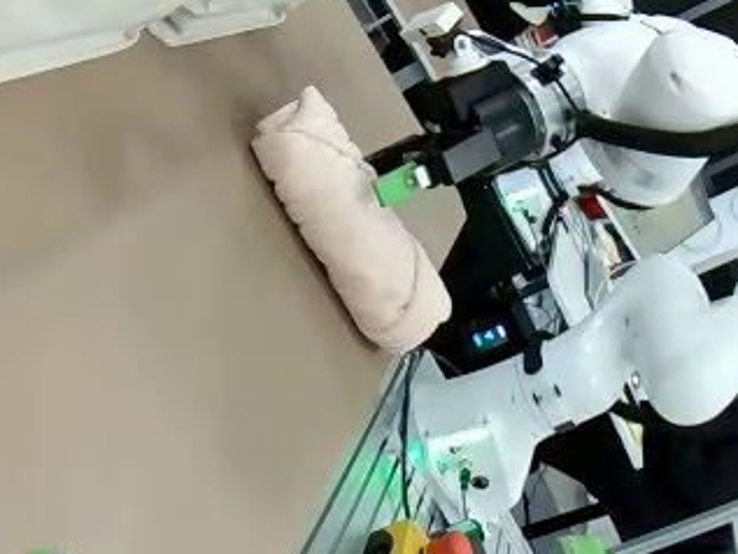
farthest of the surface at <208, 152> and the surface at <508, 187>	The surface at <508, 187>
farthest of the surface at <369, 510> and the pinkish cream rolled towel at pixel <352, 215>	The surface at <369, 510>
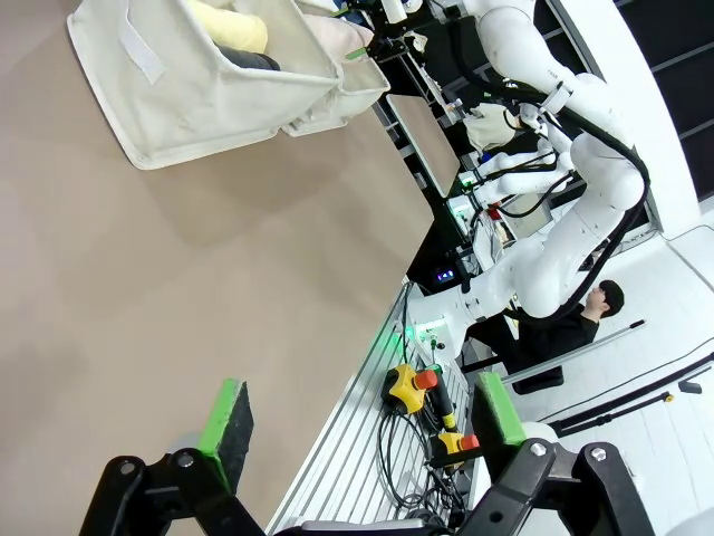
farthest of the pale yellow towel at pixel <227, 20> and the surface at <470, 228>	The surface at <470, 228>
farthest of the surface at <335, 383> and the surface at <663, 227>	The surface at <663, 227>
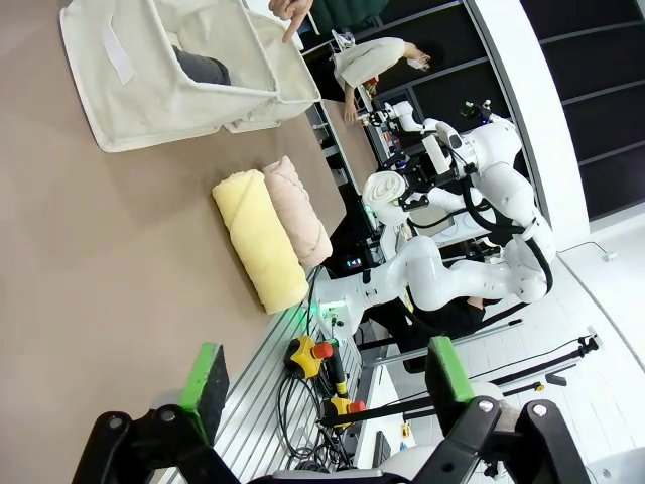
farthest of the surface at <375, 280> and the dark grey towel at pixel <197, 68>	The surface at <375, 280>
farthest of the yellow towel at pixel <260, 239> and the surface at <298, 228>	The surface at <298, 228>
